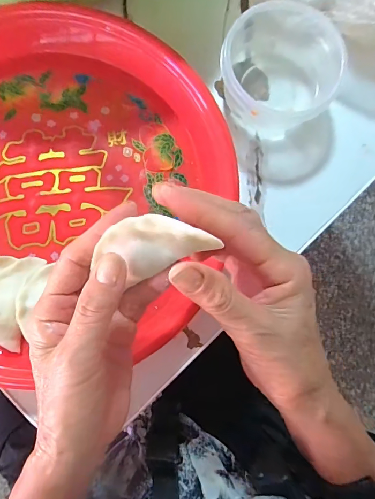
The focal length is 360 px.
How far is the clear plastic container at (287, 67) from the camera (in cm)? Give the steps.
Edges: (279, 0), (279, 140)
Actual size ≈ 12.3 cm
Size in the image = 140 - 0 = 140 px
Distance = focal length · actual size / size in the image = 360 · 12.3 / 140 = 31.6 cm
